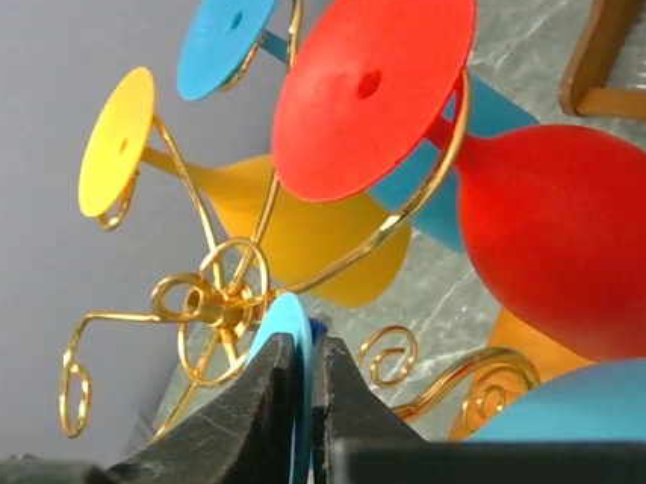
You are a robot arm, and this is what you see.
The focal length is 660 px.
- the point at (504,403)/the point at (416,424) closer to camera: point at (504,403)
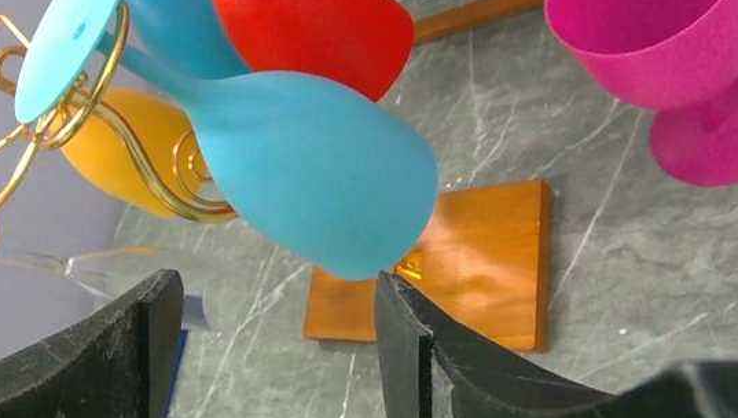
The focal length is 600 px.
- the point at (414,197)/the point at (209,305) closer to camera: point at (414,197)
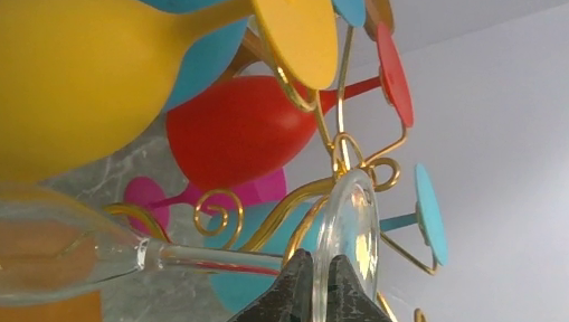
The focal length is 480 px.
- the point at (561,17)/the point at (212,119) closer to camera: point at (212,119)
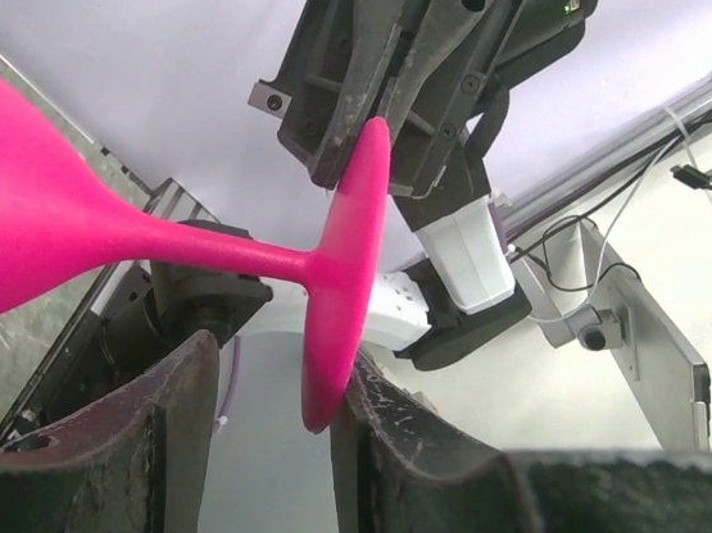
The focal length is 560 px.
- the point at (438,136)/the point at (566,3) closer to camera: point at (438,136)
